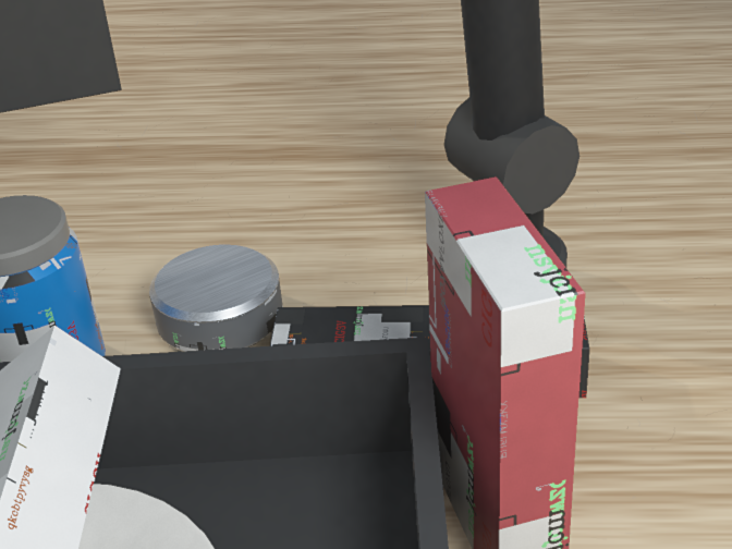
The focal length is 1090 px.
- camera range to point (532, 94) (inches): 25
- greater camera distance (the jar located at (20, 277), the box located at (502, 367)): jar
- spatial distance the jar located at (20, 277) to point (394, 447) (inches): 9
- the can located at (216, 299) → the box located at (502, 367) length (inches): 12
